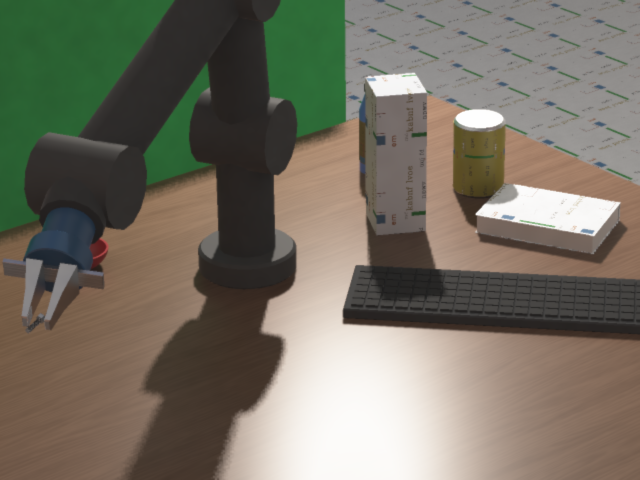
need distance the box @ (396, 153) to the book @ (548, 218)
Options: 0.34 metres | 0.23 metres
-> 0.23 metres
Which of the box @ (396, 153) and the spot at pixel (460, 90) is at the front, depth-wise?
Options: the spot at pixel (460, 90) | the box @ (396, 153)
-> the box @ (396, 153)
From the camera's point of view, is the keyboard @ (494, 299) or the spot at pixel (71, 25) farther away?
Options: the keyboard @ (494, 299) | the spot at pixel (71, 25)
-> the spot at pixel (71, 25)
